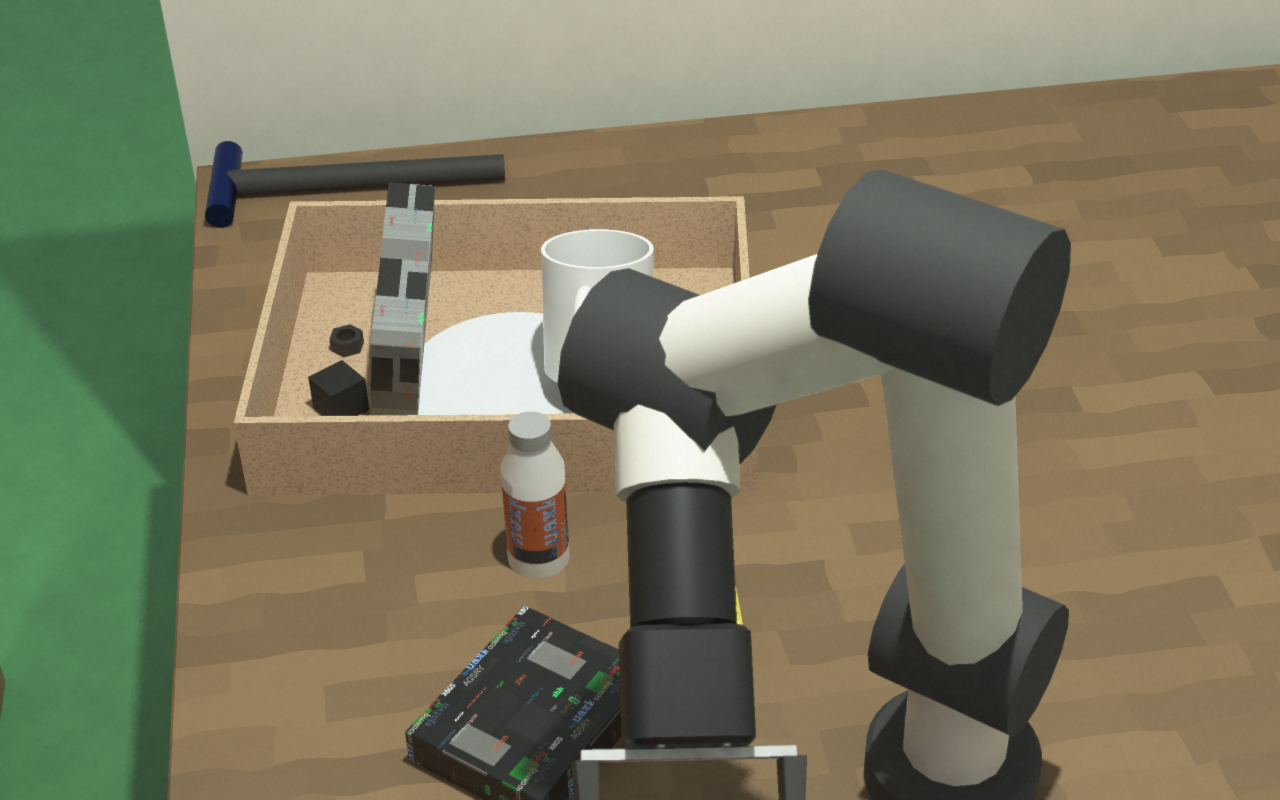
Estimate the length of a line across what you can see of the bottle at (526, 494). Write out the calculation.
True size ≈ 4.5 cm
Endpoints: (503, 496), (565, 492)
Size in the image = √((565 − 503)² + (496 − 492)²) = 62 px
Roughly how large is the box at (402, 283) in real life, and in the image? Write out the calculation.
True size ≈ 19.6 cm
Endpoints: (391, 414), (411, 184)
Size in the image = √((411 − 391)² + (414 − 184)²) = 231 px
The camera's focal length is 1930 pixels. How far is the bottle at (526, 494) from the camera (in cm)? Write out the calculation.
Depth = focal length × true size / size in the image = 1930 × 4.5 / 62 = 140.1 cm
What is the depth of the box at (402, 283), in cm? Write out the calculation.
Depth = focal length × true size / size in the image = 1930 × 19.6 / 231 = 163.8 cm
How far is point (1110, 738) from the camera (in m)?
1.315
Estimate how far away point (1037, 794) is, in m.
1.279
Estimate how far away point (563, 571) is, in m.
1.447
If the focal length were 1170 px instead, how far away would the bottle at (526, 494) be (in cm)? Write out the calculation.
Depth = focal length × true size / size in the image = 1170 × 4.5 / 62 = 84.9 cm
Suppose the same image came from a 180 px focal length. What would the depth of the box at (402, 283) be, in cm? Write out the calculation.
Depth = focal length × true size / size in the image = 180 × 19.6 / 231 = 15.3 cm
